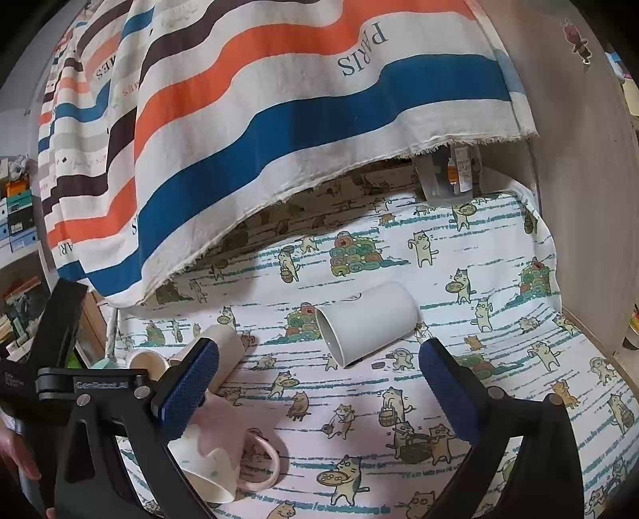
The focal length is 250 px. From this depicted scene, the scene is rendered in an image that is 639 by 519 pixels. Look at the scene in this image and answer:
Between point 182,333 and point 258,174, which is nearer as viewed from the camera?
point 258,174

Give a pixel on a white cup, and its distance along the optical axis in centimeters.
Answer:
(366, 327), 26.3 centimeters

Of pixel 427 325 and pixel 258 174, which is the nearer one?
pixel 258 174

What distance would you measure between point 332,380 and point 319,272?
155mm

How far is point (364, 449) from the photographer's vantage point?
16.9 centimetres

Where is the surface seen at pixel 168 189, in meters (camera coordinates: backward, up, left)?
(-0.262, 0.103, 0.196)

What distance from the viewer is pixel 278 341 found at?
387 millimetres

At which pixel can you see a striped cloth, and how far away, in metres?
[280, 120], 0.239 metres

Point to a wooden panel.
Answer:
(579, 200)

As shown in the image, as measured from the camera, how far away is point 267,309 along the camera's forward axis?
0.397 meters

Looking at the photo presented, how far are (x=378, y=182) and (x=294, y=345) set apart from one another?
1.087ft

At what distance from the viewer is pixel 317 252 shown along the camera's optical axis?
0.349 meters

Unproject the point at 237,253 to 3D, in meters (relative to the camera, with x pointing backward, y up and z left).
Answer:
(-0.404, 0.028, 0.142)

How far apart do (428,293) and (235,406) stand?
303 mm

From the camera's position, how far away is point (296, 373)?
0.999 feet

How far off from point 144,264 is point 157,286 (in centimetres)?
4.1

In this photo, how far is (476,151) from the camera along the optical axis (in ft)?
0.966

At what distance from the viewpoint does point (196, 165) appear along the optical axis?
0.276m

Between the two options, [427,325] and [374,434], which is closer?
[374,434]

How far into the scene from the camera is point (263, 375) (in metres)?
0.313
